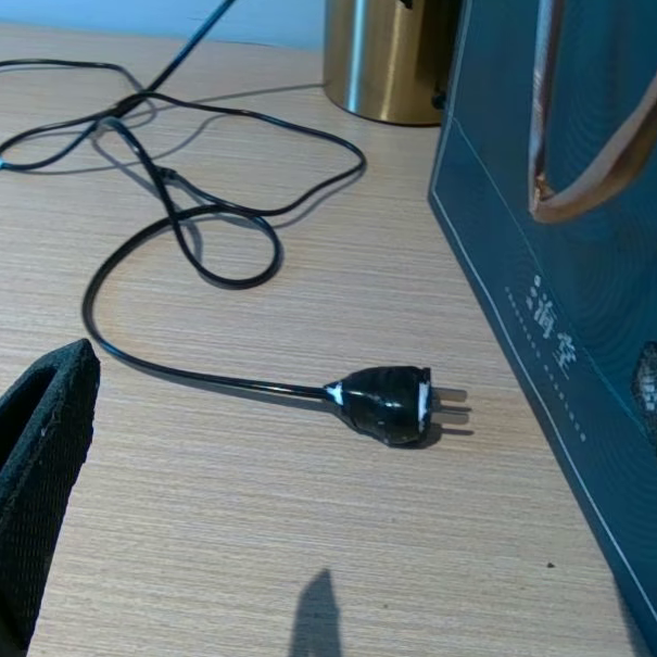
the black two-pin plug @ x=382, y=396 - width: 4.1 cm
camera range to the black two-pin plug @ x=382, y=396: 29.2 cm
